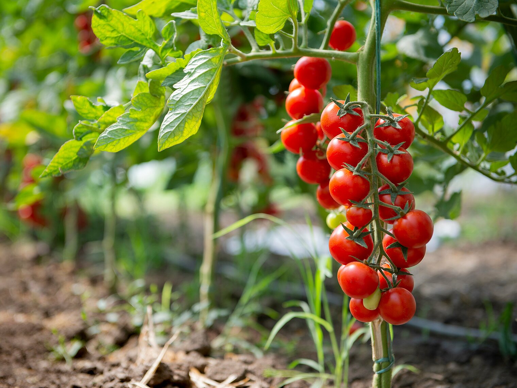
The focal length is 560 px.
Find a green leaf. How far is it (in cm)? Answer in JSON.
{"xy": [191, 96], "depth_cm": 36.6}
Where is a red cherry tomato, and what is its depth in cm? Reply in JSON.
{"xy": [348, 246], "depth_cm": 36.4}
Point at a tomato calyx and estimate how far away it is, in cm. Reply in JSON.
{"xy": [391, 120], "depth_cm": 35.1}
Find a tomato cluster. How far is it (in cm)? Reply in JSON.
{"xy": [355, 192], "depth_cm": 34.7}
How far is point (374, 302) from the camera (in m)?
0.36
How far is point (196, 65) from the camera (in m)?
0.37
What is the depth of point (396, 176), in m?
0.35
